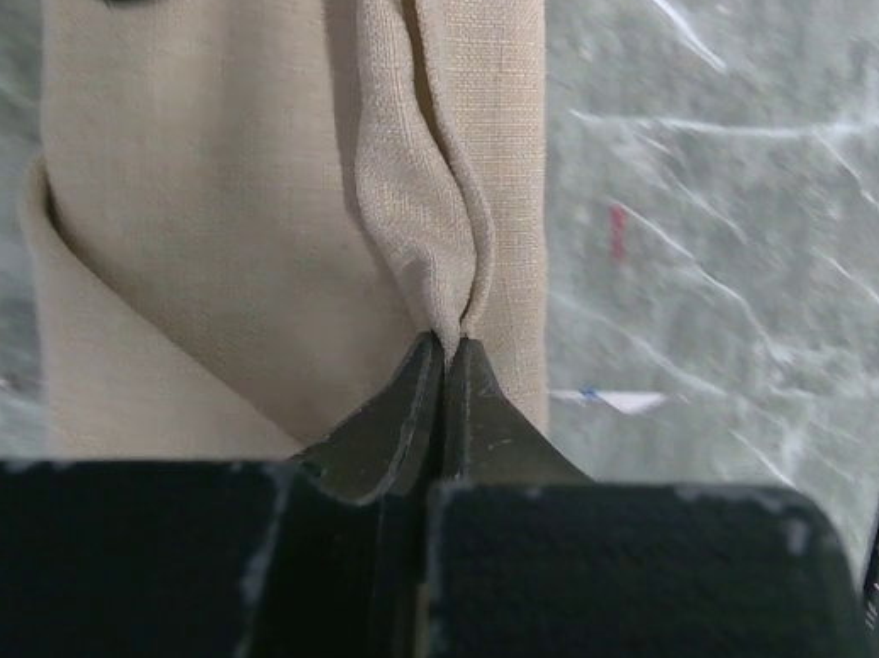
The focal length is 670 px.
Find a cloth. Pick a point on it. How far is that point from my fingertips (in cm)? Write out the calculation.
Where the fingertips would meet: at (454, 354), depth: about 14.9 cm
Cloth: at (285, 182), depth: about 14.2 cm
Ahead = object depth - fingertip depth = 14.2 - 14.9 = -0.7 cm
Right of the fingertips: about -3.6 cm
Down from the fingertips: about -3.8 cm
Straight-line distance = sqrt(ahead^2 + right^2 + down^2) = sqrt((-0.7)^2 + (-3.6)^2 + (-3.8)^2) = 5.3 cm
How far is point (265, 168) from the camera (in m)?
0.141
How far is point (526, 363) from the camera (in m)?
0.161
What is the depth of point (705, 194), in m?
0.192
